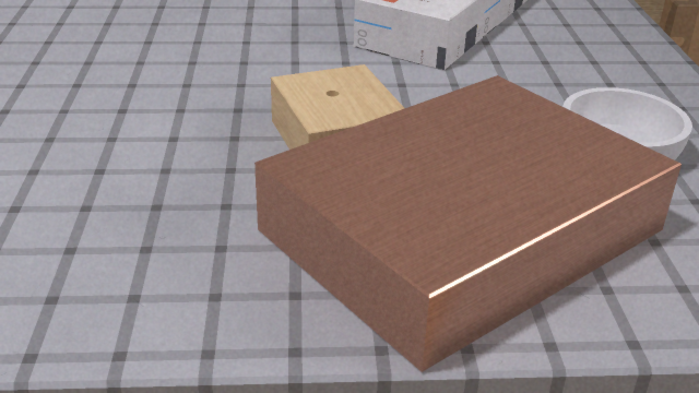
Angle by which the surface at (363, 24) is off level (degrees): 90 degrees
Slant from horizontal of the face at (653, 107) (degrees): 85 degrees
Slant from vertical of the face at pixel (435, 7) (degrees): 90 degrees
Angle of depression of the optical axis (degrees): 34 degrees
